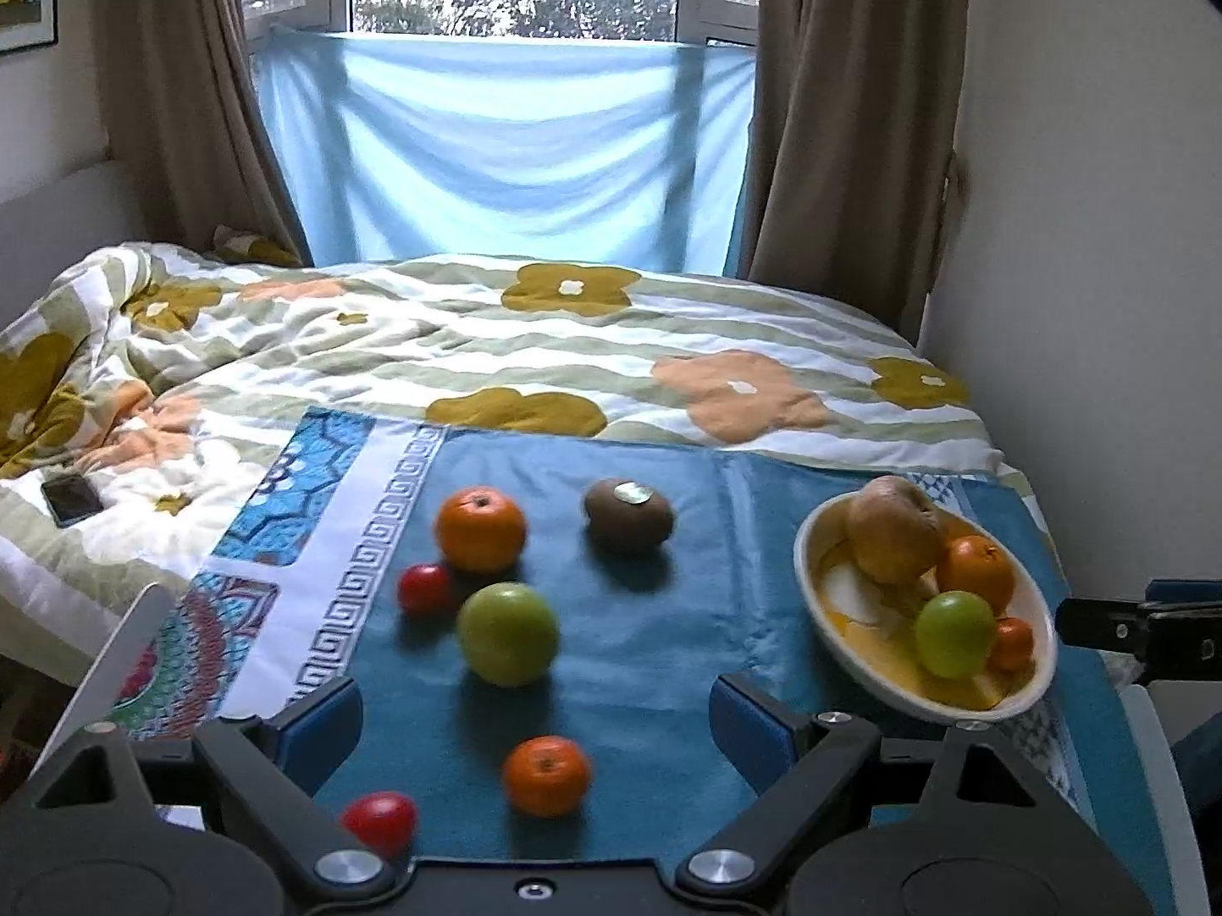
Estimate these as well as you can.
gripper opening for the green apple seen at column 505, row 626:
2.0 inches
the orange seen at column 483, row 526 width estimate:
2.2 inches
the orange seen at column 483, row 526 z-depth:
14.9 inches
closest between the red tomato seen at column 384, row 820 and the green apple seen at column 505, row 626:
the red tomato
